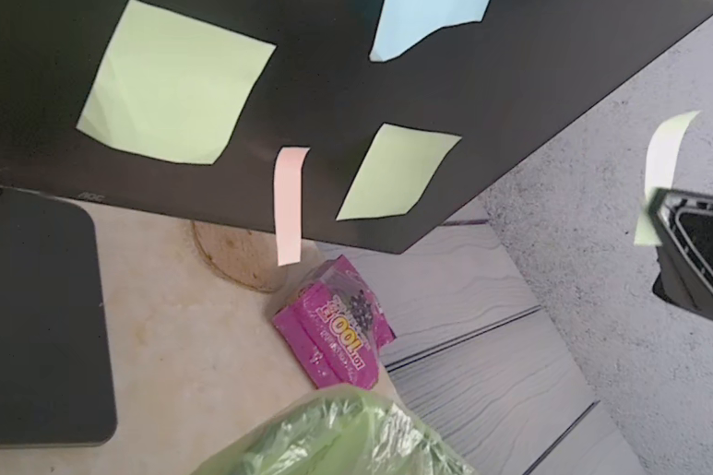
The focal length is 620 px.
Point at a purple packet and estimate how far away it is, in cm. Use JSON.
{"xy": [333, 325], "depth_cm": 67.9}
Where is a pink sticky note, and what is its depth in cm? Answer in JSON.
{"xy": [290, 163], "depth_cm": 39.7}
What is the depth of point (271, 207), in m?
0.436
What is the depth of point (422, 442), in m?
0.318
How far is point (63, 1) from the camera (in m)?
0.251
